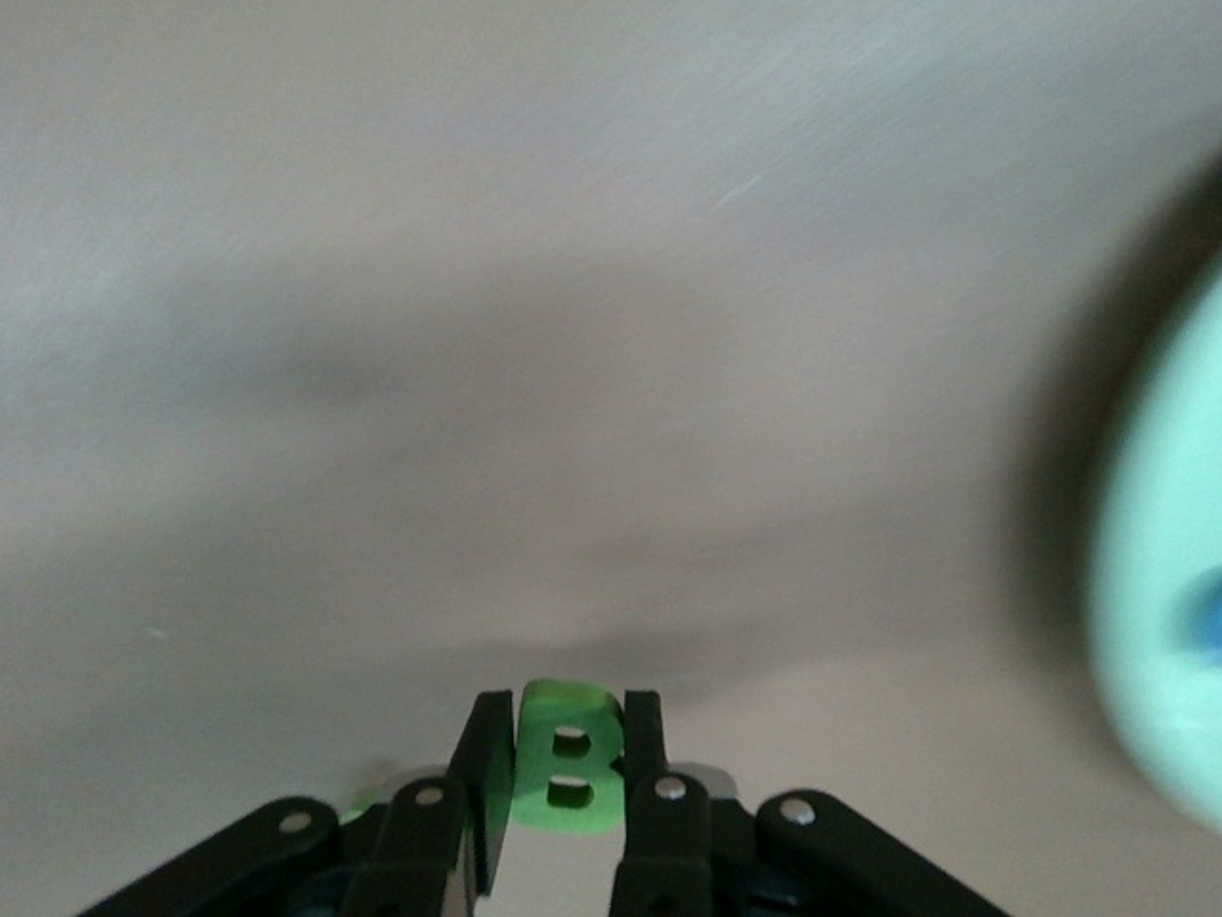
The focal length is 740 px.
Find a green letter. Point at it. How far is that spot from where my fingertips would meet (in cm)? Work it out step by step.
Where the fingertips would meet: at (566, 730), depth ≈ 16.4 cm
Green letter: at (568, 767), depth ≈ 14.7 cm
Ahead = object depth − fingertip depth = 14.7 − 16.4 = -1.7 cm
Right of the fingertips ≈ 0.1 cm
Down from the fingertips ≈ 0.1 cm
Distance = √(ahead² + right² + down²) = √((-1.7)² + 0.1² + 0.1²) = 1.7 cm
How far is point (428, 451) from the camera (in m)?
0.175
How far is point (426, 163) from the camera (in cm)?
15.5
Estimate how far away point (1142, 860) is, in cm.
21.9
